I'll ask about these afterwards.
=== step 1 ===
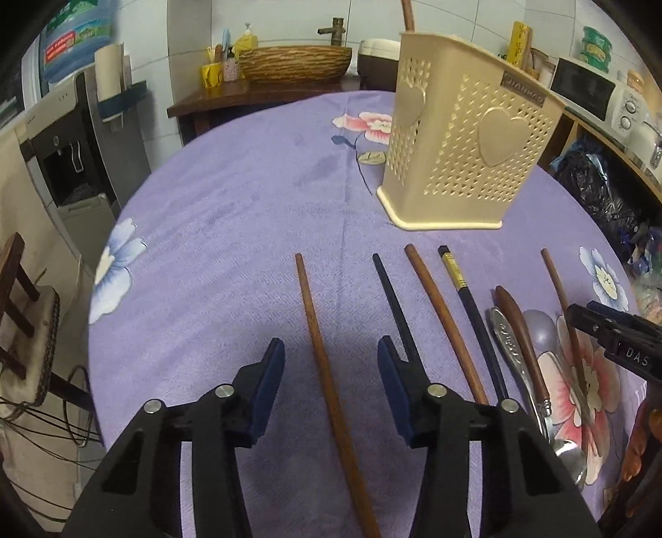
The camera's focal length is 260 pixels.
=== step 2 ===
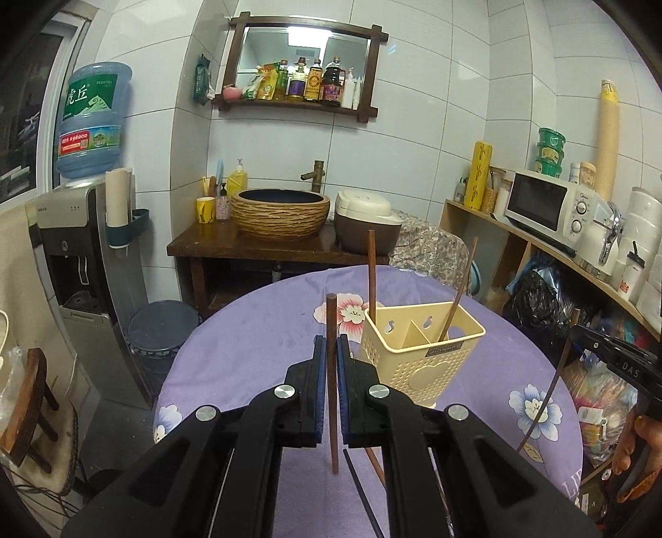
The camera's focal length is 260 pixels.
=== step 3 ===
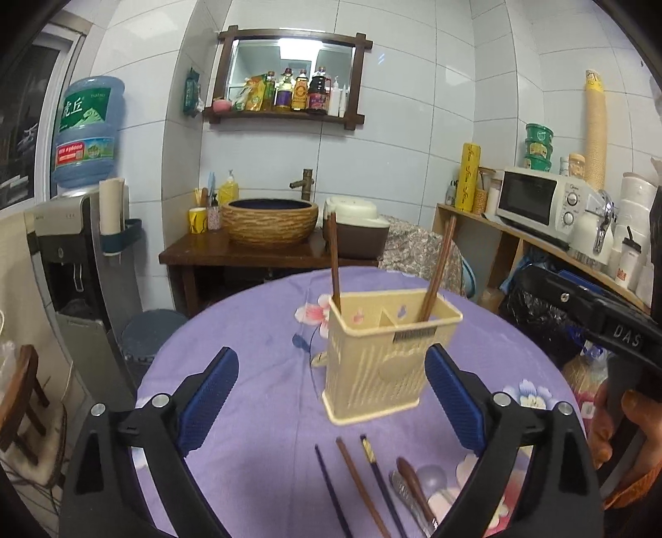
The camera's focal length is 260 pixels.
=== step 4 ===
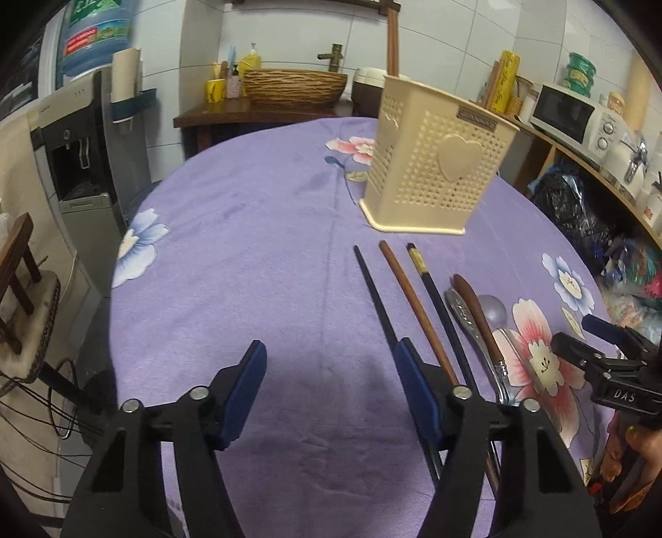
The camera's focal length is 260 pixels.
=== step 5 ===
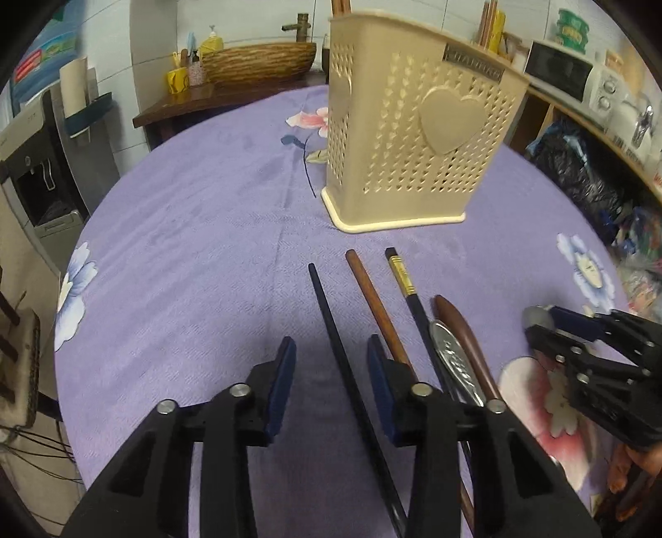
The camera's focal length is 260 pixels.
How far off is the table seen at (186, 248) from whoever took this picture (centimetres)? 16.7
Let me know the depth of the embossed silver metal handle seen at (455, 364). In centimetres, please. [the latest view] 12.7
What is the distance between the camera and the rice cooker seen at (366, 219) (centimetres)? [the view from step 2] 78.2
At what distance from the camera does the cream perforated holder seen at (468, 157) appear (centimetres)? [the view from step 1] 15.0
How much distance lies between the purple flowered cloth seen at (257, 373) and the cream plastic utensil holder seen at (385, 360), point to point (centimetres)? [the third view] 20.1
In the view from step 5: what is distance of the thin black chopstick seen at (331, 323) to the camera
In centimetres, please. 14.3
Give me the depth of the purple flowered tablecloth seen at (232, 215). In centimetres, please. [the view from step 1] 19.5
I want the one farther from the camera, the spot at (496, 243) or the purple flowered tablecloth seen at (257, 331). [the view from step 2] spot at (496, 243)
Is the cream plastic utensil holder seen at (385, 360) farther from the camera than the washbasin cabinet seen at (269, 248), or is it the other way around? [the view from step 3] washbasin cabinet
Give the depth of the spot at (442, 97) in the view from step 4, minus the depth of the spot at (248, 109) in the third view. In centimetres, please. -75.5
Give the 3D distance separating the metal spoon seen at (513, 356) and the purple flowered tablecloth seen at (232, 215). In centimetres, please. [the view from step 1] 23.6
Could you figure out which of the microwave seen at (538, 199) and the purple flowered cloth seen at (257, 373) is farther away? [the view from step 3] microwave
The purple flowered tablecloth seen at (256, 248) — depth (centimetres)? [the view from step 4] 21.3
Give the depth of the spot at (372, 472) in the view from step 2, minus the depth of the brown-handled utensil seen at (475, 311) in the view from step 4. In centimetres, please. 4.3
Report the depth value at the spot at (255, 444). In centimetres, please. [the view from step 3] 23.8
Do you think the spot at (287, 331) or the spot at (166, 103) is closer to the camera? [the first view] spot at (287, 331)
